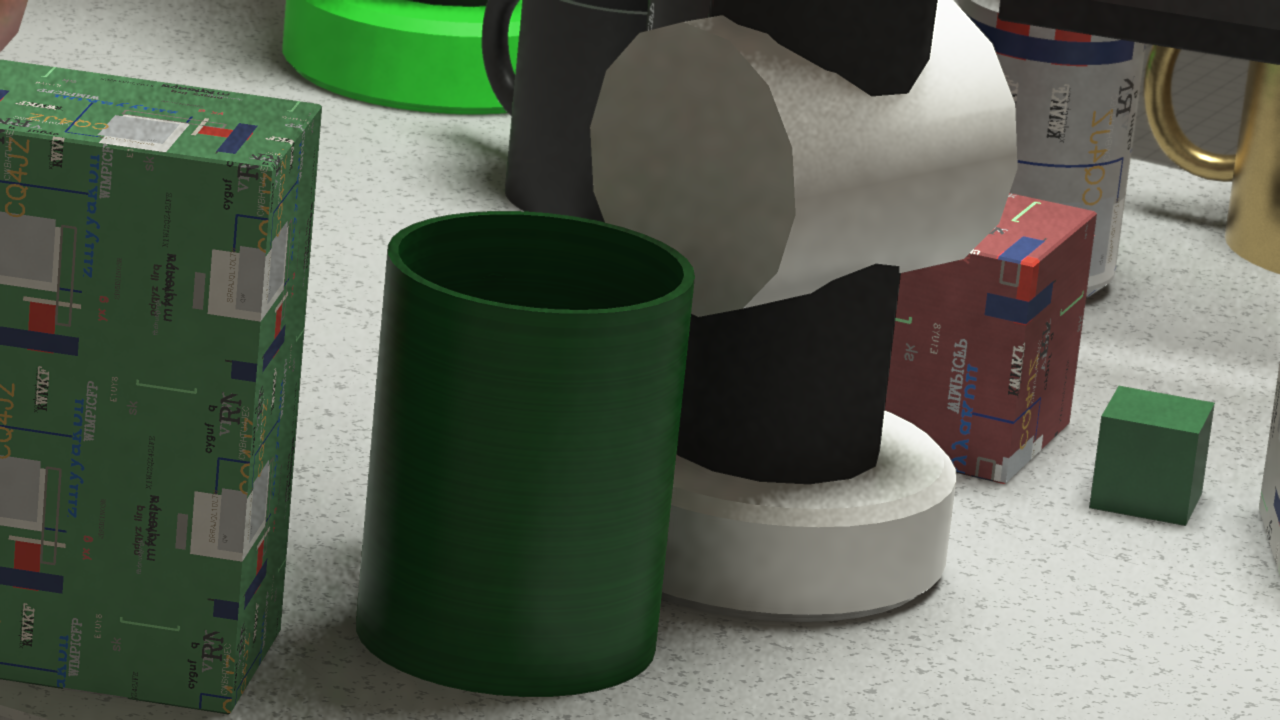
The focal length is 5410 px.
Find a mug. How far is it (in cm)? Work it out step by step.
Location: (523, 452)
Opposite edges: (503, 695), (545, 213)
Apparent span = √((545 - 503)² + (695 - 213)²) = 484 px
Actual span ≈ 13.9 cm
Depth = focal length × actual span / apparent span = 5410 × 13.9 / 484 = 155.4 cm
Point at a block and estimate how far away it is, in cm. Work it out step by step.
Location: (1151, 455)
Opposite edges: (1140, 517), (1162, 393)
Apparent span = √((1162 - 1140)² + (517 - 393)²) = 126 px
Actual span ≈ 4.0 cm
Depth = focal length × actual span / apparent span = 5410 × 4.0 / 126 = 171.7 cm
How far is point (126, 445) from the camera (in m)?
1.430
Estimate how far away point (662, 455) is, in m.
1.482
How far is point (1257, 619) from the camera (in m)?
1.587
